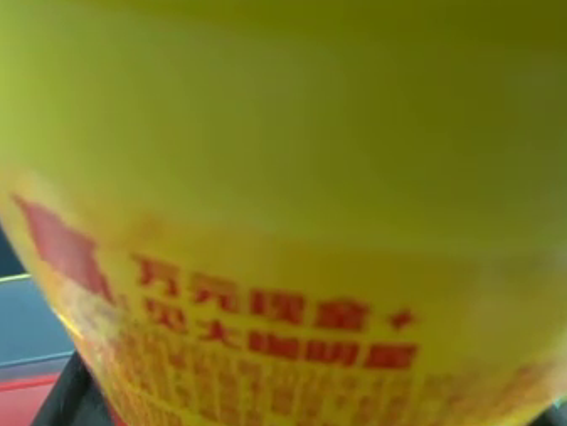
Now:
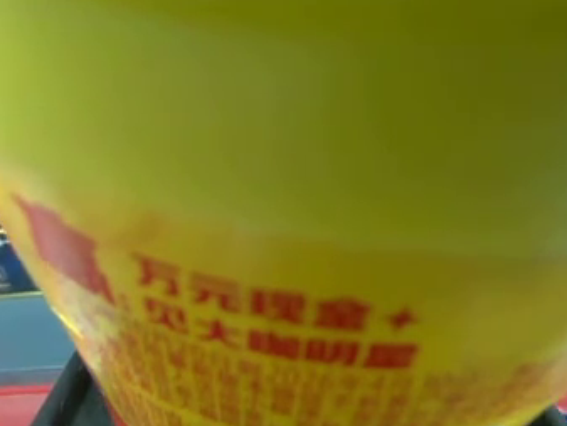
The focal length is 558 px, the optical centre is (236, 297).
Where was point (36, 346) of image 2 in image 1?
out of view
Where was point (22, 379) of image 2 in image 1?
out of view
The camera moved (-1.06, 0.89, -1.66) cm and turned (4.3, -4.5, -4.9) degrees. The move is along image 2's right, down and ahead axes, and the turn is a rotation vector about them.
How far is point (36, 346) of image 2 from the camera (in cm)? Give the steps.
Match in image 1: out of view, so can't triangulate
Depth ≈ 33.1 cm
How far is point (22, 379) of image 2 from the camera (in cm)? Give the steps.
Match in image 1: out of view, so can't triangulate
Depth ≈ 31.7 cm
